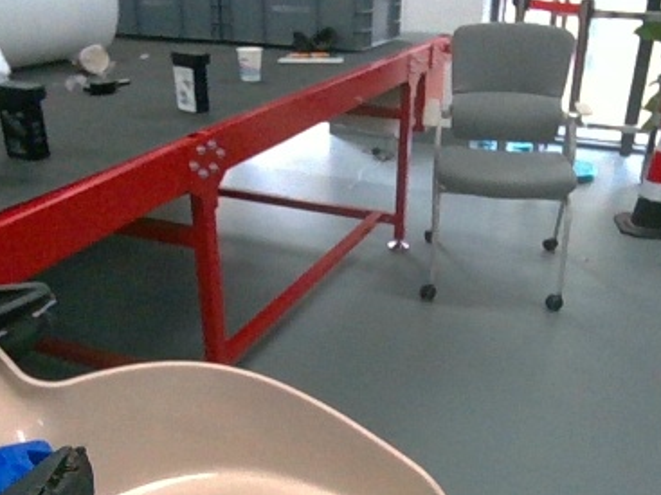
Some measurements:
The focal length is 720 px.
Query: For this image, determine the depth of the red-framed table at (182, 135).
Result: That's 144.4 centimetres.
Query: For this image, determine the depth of the point at (337, 436).
Result: That's 31.4 centimetres.
Query: For this image, determine the depth of the point at (42, 483).
Result: That's 8.4 centimetres.
Query: For this image, determine the depth of the point at (8, 256).
Result: That's 102.3 centimetres.
Query: For this image, determine the depth of the point at (364, 486).
Result: That's 31.1 centimetres.
Query: For this image, determine the depth of the point at (29, 317).
Result: That's 34.9 centimetres.
